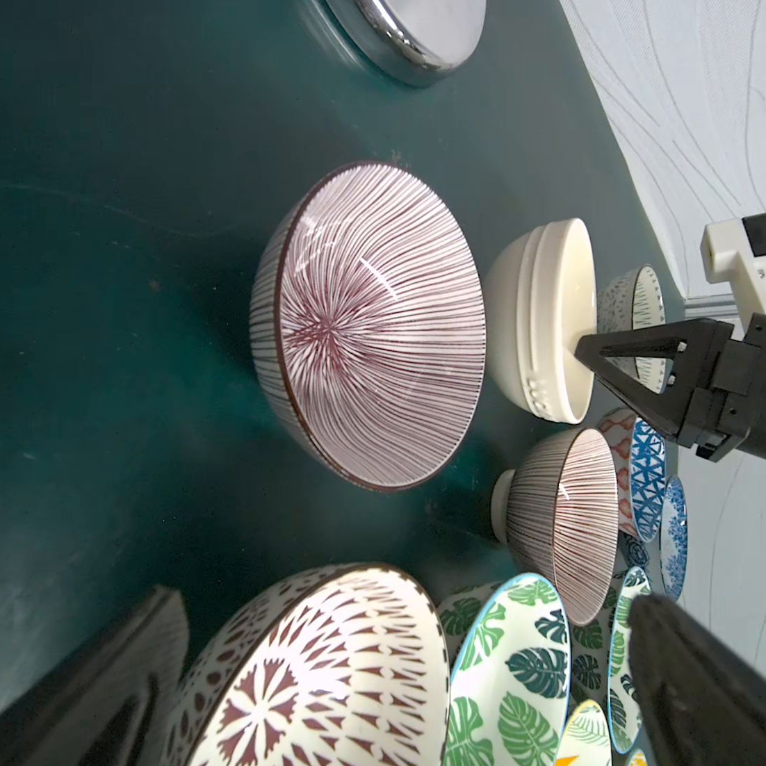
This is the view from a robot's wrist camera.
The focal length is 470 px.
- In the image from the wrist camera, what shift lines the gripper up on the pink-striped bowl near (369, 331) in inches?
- 0.7in left and 0.1in up, roughly.
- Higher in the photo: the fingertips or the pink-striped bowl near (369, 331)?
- In the photo, the pink-striped bowl near (369, 331) appears higher than the fingertips.
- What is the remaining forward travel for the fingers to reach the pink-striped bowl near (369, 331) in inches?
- 5.3in.
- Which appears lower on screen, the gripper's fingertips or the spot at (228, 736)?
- The spot at (228, 736) is lower in the shot.
